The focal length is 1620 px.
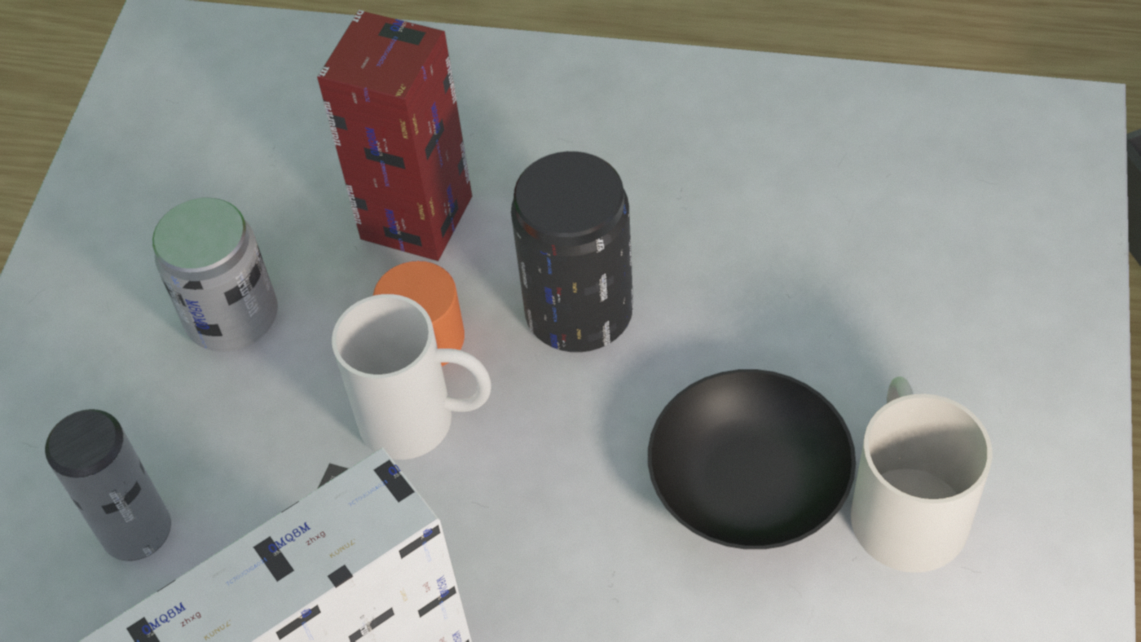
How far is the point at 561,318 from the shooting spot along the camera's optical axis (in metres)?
1.230

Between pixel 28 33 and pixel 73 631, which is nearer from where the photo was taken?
pixel 73 631

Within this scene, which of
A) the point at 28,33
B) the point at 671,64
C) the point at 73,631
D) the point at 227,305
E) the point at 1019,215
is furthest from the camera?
the point at 28,33

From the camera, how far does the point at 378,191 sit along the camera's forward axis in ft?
4.194

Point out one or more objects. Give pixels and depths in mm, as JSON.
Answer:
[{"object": "bowl", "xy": [751, 459], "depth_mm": 1205}, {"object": "can", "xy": [108, 484], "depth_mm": 1100}]

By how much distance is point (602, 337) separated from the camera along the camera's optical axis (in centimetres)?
125.6

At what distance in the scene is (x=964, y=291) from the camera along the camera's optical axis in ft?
4.215

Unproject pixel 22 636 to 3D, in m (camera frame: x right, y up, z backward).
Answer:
(-0.392, -0.226, -1.161)

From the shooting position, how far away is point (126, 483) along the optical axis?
1115 millimetres

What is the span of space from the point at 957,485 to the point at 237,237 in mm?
560

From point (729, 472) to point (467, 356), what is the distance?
0.213 meters

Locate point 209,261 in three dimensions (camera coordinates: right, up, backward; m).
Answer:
(-0.268, 0.044, -1.204)

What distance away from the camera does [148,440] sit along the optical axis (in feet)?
4.095

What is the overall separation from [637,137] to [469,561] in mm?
419

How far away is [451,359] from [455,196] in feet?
0.695

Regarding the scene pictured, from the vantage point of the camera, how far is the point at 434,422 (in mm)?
1207

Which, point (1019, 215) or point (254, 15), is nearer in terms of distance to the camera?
point (1019, 215)

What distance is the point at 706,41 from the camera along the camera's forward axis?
2393 mm
